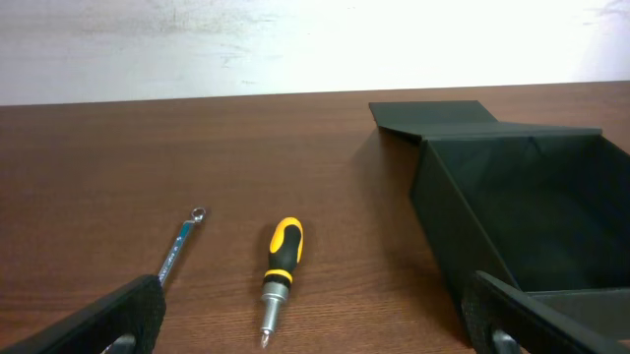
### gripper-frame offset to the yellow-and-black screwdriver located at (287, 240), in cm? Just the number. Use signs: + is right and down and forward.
[-2.5, 10.8, 16.7]

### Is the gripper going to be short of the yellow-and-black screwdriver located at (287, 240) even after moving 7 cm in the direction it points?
yes

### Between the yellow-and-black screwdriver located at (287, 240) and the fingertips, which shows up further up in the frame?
the yellow-and-black screwdriver located at (287, 240)

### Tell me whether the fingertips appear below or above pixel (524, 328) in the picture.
above

